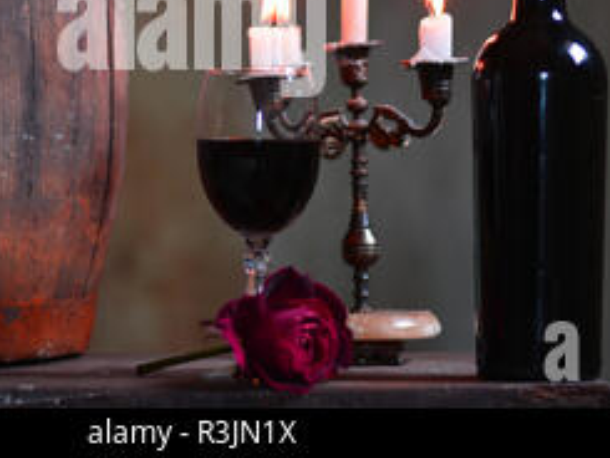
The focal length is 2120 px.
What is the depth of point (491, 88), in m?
1.269
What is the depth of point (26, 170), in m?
1.302
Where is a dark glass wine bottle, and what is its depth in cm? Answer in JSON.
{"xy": [539, 163], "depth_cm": 125.6}
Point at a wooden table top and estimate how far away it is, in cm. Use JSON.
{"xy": [185, 392], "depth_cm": 125.7}
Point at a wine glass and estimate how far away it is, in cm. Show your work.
Location: (257, 155)
Opposite edges: (255, 73), (257, 292)
Span in the image = √((257 − 255)² + (292 − 73)²) = 219 px
Real span ≈ 13.5 cm
Distance = focal length × real span ÷ span in the image = 2120 × 13.5 ÷ 219 = 130.7 cm
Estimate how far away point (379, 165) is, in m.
1.546
